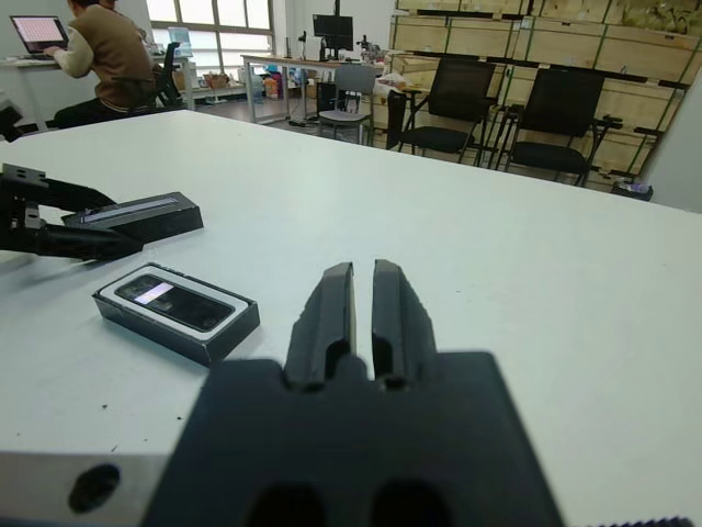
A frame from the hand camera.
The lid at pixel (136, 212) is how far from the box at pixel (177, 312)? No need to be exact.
roughly 7in
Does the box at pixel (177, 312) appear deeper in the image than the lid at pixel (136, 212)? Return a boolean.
false
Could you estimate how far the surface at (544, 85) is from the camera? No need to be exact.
roughly 84in
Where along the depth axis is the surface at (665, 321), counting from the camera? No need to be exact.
roughly 11in
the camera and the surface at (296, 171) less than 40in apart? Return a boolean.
true
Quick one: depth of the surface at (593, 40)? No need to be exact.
roughly 81in
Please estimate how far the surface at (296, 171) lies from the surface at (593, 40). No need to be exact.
roughly 103in
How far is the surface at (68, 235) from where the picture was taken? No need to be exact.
roughly 11in
